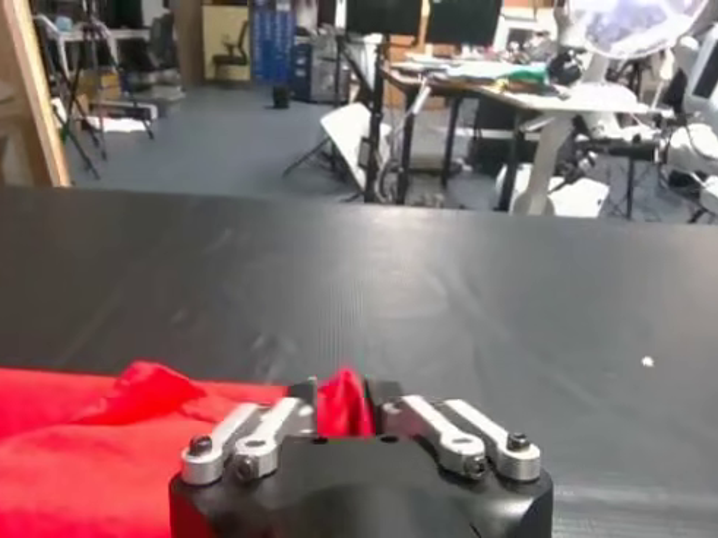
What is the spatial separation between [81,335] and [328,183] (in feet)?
9.623

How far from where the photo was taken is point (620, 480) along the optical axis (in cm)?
22.7

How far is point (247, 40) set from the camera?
669.9 cm

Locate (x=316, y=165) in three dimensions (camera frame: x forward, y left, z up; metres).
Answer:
(3.529, 0.319, 0.754)

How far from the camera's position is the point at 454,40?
137.82 inches

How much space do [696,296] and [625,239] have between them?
0.106m

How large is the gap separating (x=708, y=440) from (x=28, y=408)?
0.334 meters

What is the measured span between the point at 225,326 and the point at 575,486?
8.28 inches

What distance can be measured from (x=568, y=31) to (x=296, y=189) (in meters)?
1.661

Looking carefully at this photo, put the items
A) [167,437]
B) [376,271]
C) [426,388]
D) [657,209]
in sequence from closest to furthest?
[167,437] < [426,388] < [376,271] < [657,209]

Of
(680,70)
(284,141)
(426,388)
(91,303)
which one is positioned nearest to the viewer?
(426,388)

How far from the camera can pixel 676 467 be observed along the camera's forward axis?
23.7cm

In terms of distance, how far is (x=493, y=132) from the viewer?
12.024 feet

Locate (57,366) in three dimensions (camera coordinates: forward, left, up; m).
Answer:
(0.258, 0.171, -0.055)

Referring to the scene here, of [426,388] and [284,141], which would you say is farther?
[284,141]

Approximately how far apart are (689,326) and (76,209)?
1.736ft

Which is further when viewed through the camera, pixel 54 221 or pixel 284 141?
pixel 284 141

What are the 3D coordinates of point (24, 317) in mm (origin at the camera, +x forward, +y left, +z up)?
(295, 219, -32)

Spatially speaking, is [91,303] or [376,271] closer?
[91,303]

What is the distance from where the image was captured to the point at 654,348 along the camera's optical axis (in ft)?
1.063

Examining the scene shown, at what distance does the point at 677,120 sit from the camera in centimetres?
126.7

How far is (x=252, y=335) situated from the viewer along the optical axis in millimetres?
300

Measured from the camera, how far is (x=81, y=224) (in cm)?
42.5
